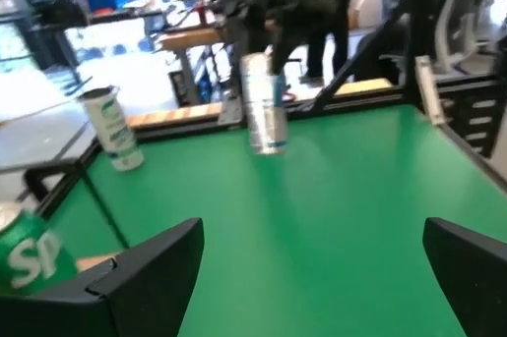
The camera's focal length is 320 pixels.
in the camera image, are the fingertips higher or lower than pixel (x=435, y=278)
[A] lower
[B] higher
[B] higher

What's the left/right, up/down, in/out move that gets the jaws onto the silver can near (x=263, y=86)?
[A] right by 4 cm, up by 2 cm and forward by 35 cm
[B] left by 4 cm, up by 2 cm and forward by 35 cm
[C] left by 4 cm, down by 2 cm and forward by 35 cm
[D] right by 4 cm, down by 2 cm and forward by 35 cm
[B] left by 4 cm, up by 2 cm and forward by 35 cm

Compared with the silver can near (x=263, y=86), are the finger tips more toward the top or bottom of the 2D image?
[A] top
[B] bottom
[B] bottom

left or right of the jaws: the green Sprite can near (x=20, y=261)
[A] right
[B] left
[B] left

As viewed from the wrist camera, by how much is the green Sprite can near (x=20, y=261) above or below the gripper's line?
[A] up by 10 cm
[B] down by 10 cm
[B] down by 10 cm

